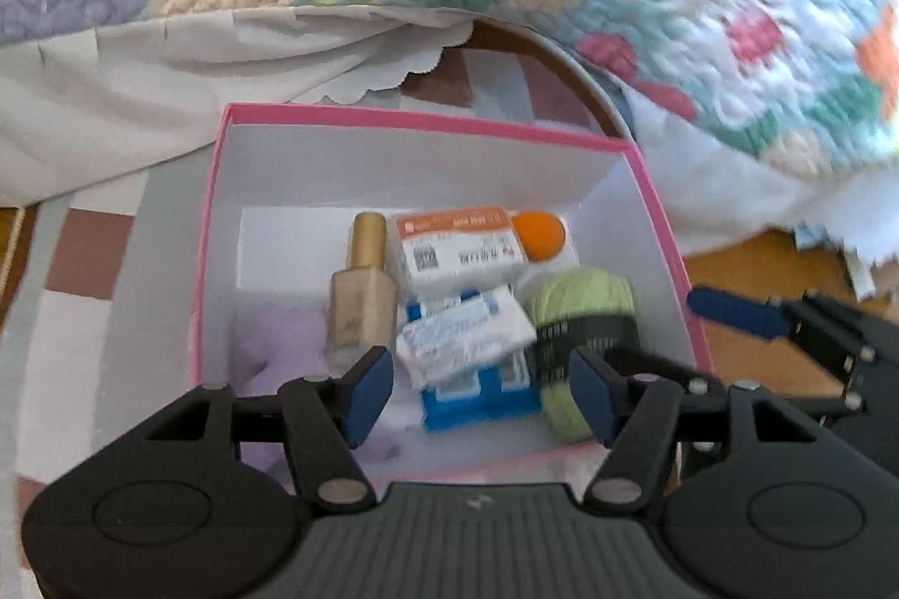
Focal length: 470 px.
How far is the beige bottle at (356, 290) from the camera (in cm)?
29.6
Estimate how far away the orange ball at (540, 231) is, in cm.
36.9
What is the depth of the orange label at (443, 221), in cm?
33.5
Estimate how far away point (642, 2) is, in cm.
23.9
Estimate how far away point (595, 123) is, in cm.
35.0
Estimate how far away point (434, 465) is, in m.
0.276
